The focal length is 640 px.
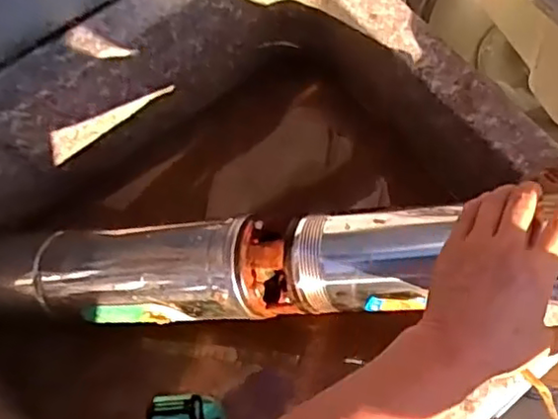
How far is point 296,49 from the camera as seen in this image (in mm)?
767

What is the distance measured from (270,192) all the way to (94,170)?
1.290 feet

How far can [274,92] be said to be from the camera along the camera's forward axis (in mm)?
807

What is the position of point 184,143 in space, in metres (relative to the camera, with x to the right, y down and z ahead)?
(-0.104, -0.076, 0.817)

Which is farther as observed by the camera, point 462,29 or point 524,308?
point 462,29

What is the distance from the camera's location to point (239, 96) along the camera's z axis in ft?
2.620

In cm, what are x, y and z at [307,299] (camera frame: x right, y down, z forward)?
(2.6, 7.2, 51.4)

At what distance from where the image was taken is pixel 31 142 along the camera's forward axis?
2.201 ft

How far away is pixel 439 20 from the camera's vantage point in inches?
29.97

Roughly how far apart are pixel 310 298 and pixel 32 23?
1.202 feet

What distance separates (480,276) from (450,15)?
46.2cm

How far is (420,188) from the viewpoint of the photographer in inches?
34.01

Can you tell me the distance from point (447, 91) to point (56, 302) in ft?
1.314

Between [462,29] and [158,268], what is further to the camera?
[462,29]

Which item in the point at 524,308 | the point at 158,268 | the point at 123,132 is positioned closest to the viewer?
the point at 524,308

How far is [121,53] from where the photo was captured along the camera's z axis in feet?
2.189

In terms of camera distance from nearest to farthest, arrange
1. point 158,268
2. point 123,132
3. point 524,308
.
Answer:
point 524,308 < point 158,268 < point 123,132

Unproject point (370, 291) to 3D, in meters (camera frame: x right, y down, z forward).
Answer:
(0.073, 0.063, 0.487)

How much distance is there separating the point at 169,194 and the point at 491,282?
553 mm

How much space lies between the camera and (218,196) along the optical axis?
1.060 metres

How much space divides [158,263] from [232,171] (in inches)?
19.29

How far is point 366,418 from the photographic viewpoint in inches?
12.55
